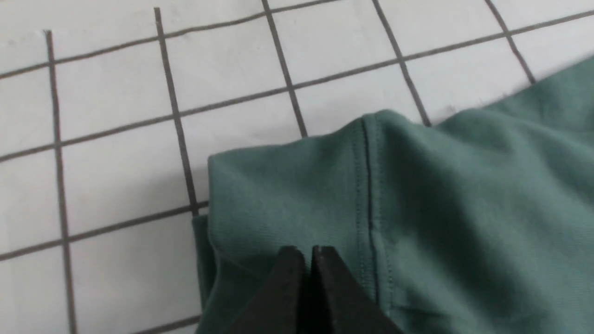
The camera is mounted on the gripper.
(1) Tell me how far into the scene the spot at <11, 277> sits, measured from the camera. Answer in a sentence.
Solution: Measured from the camera, the spot at <11, 277> is 5.6 inches away.
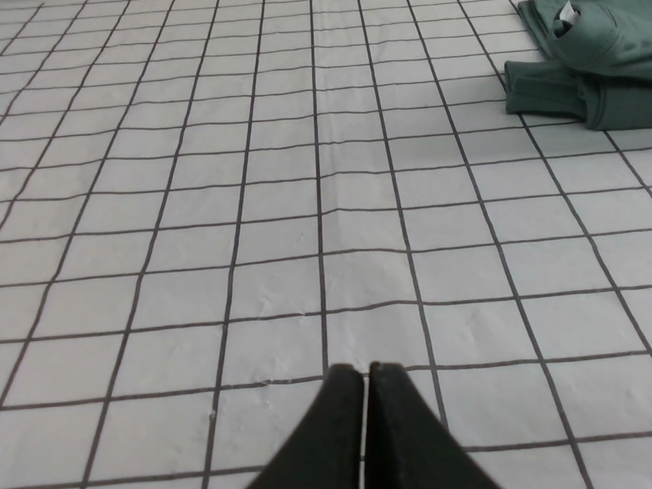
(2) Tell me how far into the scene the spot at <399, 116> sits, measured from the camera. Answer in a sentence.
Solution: Measured from the camera, the spot at <399, 116> is 17.3 inches away.
